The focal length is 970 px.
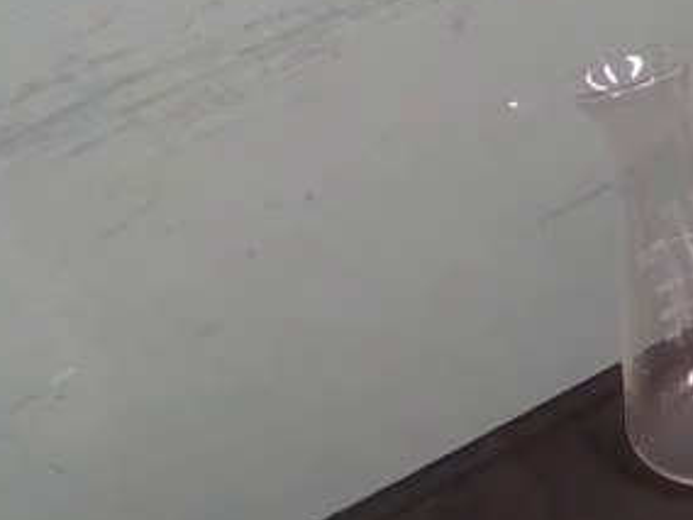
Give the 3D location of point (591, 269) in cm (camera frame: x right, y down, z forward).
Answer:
(16.9, 0.7, 65.1)

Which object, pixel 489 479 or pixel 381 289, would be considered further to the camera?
pixel 381 289

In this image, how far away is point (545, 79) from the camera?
612 millimetres

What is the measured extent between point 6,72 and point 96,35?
53mm

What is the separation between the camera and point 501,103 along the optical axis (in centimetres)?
61.2

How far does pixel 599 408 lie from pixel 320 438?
0.28 metres

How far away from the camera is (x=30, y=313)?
0.61 meters

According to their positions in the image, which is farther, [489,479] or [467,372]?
[467,372]

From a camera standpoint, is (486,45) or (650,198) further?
(486,45)

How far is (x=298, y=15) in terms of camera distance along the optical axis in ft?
1.91

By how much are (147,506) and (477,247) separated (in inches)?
10.79

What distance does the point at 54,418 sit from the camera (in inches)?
24.72

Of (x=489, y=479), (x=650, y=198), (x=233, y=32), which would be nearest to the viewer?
(x=650, y=198)

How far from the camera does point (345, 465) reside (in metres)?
0.67

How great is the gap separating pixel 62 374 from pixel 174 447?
84 mm

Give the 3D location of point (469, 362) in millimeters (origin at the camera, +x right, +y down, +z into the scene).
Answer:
(85, 70, 658)

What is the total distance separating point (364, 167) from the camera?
0.61 metres

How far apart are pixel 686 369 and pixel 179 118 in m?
0.36

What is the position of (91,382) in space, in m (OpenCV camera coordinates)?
(-0.155, 0.076, 0.625)

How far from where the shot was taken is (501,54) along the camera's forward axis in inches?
23.81

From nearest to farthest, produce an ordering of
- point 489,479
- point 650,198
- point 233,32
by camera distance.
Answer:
point 650,198 < point 489,479 < point 233,32

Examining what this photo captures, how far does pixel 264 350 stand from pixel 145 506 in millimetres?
131

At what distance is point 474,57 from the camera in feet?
1.98
